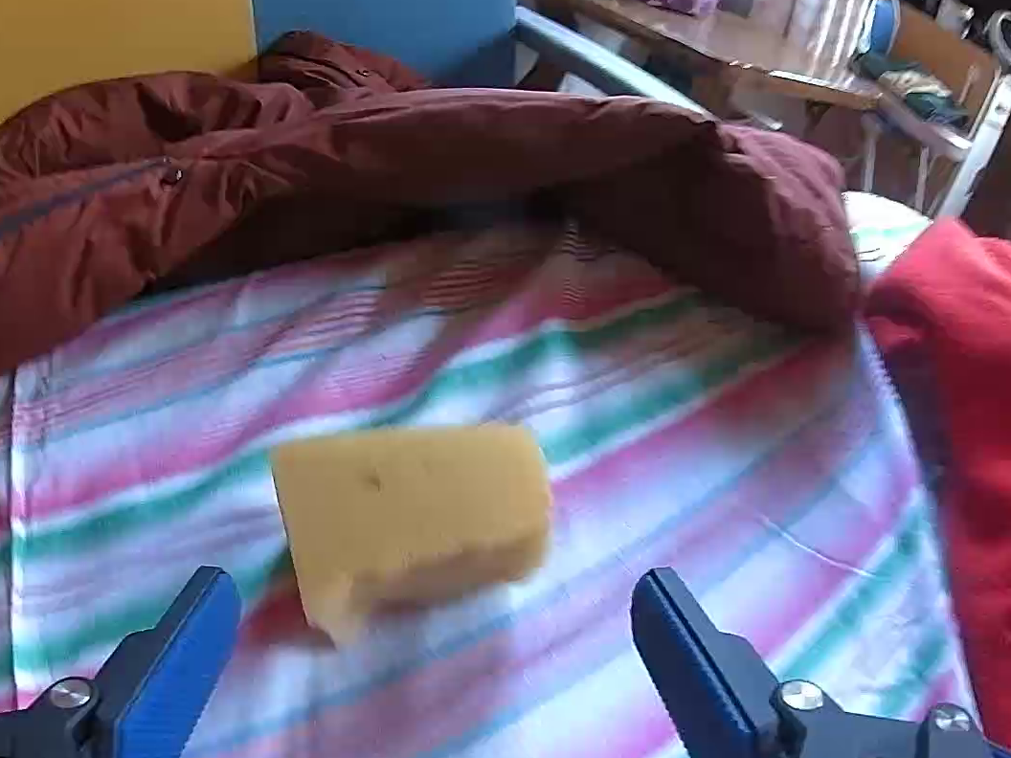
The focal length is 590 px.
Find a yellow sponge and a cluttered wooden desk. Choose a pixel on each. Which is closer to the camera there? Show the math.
Yellow sponge: at (413, 522), depth: about 15.5 cm
Cluttered wooden desk: at (716, 37), depth: about 75.0 cm
Compare the depths: 15.5 < 75.0
Closer to the camera: yellow sponge
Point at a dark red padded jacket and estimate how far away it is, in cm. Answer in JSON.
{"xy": [255, 182], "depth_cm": 25.3}
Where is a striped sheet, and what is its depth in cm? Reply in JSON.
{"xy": [543, 745], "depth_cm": 16.2}
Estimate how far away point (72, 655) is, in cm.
15.8
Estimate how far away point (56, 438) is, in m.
0.215
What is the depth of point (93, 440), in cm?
21.6
